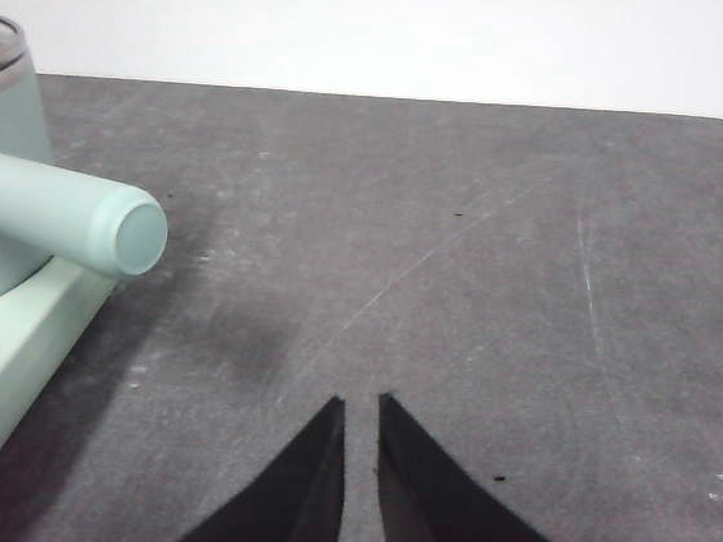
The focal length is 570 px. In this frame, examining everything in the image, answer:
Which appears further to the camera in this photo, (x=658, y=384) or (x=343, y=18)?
(x=343, y=18)

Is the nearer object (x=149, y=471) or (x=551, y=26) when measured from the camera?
(x=149, y=471)

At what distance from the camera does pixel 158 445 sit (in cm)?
25.2

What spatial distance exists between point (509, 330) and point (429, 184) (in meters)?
0.194

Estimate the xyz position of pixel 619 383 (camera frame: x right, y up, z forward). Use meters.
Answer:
(0.134, -0.059, 0.300)

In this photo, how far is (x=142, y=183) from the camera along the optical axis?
0.462 m

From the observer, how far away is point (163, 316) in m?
0.325

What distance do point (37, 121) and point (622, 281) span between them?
1.134ft

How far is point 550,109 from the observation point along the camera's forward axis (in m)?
0.679

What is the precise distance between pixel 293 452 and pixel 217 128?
52.3 cm

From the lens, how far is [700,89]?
0.652 metres

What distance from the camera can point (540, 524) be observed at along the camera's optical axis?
9.05 inches

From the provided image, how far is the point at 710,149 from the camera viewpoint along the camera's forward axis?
595 millimetres

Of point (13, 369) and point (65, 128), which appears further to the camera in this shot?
point (65, 128)

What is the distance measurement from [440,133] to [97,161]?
0.327 metres

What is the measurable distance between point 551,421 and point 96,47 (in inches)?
25.74

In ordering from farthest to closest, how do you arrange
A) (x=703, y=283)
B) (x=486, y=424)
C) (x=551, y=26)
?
(x=551, y=26) → (x=703, y=283) → (x=486, y=424)

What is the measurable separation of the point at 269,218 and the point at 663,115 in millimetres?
516

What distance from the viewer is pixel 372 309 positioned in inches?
13.45

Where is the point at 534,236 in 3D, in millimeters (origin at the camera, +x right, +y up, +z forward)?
(127, 25, 424)

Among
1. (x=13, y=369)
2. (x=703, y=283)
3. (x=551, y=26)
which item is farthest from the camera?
(x=551, y=26)

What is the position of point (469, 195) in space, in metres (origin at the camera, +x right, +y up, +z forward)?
(0.090, 0.062, 0.477)

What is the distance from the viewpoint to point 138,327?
316 millimetres
